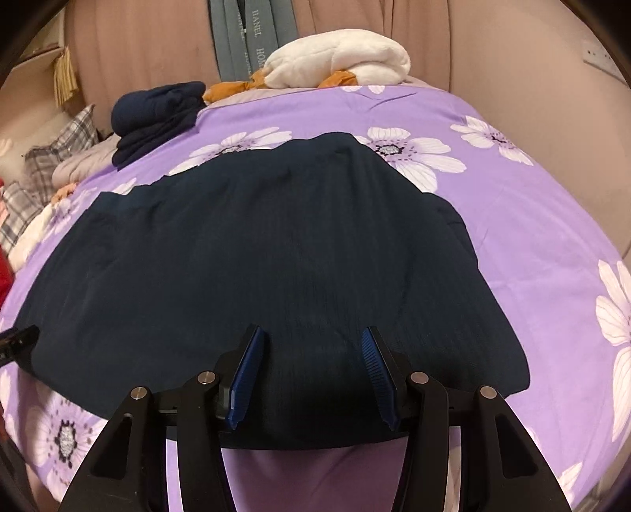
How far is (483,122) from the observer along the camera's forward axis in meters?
0.41

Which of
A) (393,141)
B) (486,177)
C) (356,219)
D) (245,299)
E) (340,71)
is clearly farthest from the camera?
(340,71)

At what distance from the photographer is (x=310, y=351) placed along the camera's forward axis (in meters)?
0.11

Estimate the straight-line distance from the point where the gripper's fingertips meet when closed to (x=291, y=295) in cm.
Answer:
2.7

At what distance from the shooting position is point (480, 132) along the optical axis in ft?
1.26

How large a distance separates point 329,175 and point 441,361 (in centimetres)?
18.1

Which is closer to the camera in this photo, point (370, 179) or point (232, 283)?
point (232, 283)

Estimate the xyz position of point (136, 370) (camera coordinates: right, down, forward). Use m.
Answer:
(-0.105, 0.059, 0.106)

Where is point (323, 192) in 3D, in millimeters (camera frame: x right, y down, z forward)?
(7, -65, 195)

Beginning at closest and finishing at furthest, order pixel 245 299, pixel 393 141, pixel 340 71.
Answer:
pixel 245 299 → pixel 393 141 → pixel 340 71

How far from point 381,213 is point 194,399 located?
15.7cm

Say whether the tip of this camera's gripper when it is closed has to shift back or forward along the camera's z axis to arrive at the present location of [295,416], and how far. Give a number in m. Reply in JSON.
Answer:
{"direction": "back", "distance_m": 0.037}

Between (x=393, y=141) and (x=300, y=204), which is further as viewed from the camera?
(x=393, y=141)

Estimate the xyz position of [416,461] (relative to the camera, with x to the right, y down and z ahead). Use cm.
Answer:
(2.5, 4.6, 4.2)

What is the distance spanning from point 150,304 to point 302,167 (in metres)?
0.19

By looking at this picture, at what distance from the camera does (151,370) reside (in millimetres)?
107

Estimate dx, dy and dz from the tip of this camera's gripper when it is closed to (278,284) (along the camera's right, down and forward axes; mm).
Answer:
(-22, -28, 10)

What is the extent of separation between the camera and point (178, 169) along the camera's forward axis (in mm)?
391

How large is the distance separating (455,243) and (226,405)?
0.487 feet

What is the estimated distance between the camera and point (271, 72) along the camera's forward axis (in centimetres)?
56.5

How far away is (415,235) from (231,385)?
5.25 inches

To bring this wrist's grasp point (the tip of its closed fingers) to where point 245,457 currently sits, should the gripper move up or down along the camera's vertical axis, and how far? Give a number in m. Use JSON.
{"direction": "down", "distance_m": 0.061}

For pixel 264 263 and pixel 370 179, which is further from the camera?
pixel 370 179

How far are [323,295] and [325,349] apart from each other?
0.103ft

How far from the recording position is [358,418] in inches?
3.63

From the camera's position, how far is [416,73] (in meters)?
0.93

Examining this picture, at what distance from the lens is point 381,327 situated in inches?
4.49
